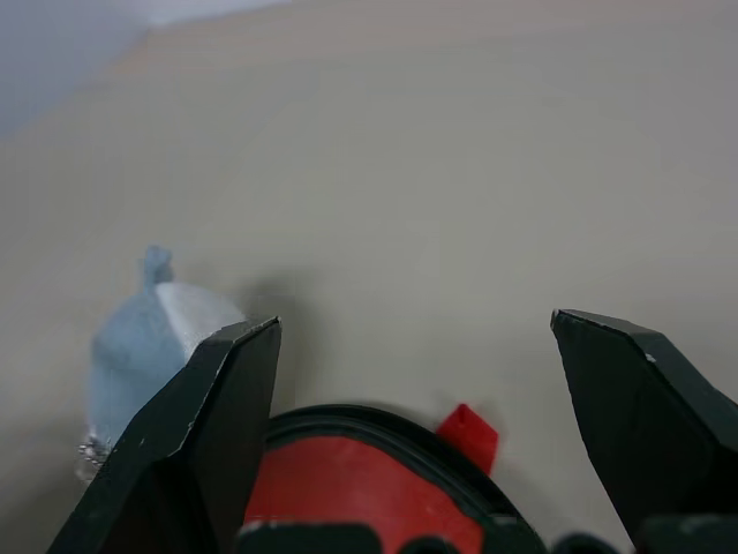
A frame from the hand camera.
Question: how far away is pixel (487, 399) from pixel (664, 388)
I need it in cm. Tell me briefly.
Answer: Going straight from pixel (664, 388) to pixel (487, 399) covers 12.3 cm.

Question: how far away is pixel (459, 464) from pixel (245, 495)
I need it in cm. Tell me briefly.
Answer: Going straight from pixel (245, 495) to pixel (459, 464) covers 12.1 cm.

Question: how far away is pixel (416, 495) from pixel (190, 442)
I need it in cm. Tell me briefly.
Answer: Going straight from pixel (190, 442) to pixel (416, 495) covers 13.9 cm.

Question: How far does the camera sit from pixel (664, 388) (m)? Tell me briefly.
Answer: In camera coordinates, pixel (664, 388) has a depth of 0.067 m.

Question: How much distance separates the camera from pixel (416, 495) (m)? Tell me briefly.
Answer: The camera is separated from pixel (416, 495) by 0.176 m.

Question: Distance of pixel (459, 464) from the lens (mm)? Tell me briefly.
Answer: The distance from the camera to pixel (459, 464) is 175 mm.

